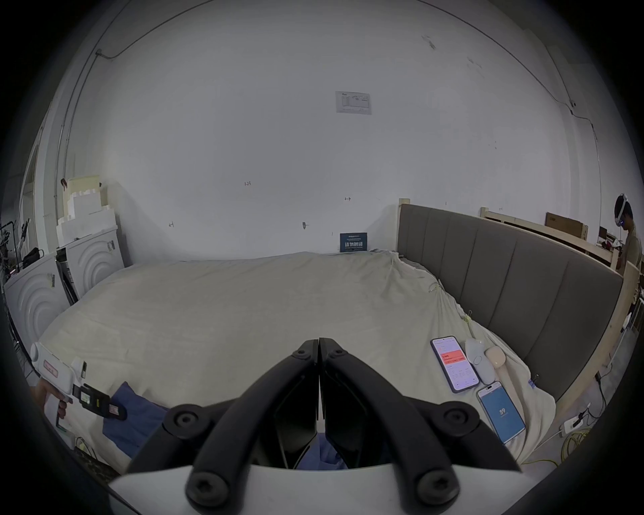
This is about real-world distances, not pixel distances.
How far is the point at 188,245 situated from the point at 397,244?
141.7 cm

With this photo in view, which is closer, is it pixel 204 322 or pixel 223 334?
pixel 223 334

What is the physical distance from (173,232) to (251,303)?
101.4 cm

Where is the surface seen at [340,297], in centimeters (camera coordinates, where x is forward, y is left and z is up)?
(65.8, -6.5, -14.0)

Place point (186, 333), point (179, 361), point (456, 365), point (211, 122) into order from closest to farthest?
point (456, 365) < point (179, 361) < point (186, 333) < point (211, 122)

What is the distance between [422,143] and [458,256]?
35.52 inches

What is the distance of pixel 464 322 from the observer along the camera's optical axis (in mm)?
440

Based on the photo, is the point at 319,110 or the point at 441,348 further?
the point at 319,110

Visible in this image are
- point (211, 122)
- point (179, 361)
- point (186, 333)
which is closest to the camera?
point (179, 361)

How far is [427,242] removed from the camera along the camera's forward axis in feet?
2.51

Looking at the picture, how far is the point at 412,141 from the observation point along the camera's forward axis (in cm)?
100.5

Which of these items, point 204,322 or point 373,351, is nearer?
point 373,351

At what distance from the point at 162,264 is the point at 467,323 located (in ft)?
5.49

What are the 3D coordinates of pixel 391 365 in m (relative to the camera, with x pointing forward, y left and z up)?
(0.370, -0.157, -0.245)

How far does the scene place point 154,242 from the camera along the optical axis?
1109mm

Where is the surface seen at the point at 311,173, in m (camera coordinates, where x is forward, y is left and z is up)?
(1.058, 0.063, 0.499)

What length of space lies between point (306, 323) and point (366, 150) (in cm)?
102.5

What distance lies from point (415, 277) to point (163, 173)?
1.69 m

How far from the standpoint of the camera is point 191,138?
0.91 metres

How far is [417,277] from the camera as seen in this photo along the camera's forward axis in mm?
723

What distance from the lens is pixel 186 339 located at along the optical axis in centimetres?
43.1

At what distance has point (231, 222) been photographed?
1117mm

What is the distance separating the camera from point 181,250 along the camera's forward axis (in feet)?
3.76
